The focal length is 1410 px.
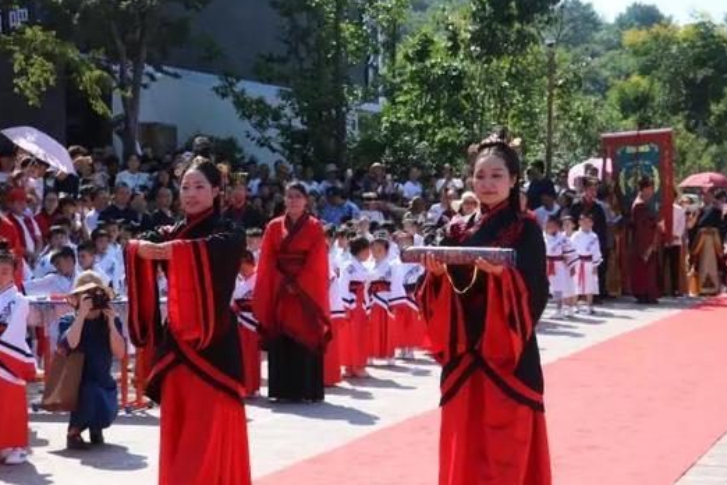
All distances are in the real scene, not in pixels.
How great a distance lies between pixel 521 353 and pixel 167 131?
20247mm

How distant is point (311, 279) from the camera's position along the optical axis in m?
11.4

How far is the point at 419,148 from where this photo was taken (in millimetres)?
25269

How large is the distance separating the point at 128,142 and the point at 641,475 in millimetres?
14494

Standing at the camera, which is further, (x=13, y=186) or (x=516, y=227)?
(x=13, y=186)

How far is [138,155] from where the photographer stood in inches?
742

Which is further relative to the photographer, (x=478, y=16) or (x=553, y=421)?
(x=478, y=16)

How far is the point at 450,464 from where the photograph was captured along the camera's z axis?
6307 mm

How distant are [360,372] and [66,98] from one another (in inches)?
474

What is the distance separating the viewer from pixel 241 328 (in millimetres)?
12074

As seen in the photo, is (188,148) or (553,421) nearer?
(553,421)

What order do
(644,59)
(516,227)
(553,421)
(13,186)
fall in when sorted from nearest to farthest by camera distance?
1. (516,227)
2. (553,421)
3. (13,186)
4. (644,59)

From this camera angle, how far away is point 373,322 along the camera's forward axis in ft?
46.4

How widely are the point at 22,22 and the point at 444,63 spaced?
8673 mm

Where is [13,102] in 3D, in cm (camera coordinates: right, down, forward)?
(-585, -234, 2342)

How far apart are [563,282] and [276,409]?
8.96m

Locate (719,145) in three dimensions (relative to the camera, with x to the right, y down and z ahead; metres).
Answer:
(14.06, -3.82, 56.41)

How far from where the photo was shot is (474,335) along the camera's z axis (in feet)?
20.7

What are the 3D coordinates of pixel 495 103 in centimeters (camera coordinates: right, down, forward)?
(247, -261, 2670)

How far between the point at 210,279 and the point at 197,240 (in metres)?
0.20

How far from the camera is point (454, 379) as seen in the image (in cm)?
633

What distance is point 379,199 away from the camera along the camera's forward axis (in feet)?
67.9

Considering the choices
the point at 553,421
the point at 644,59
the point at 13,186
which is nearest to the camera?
the point at 553,421
